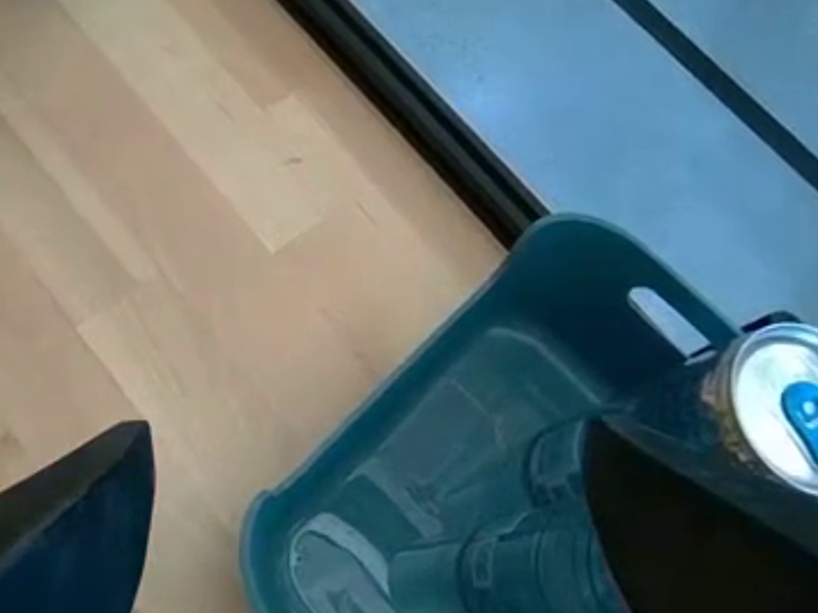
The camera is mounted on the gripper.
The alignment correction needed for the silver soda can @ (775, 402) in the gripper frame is 12.3 centimeters right and 3.7 centimeters down.
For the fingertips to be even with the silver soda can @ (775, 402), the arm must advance 9.8 centimeters.
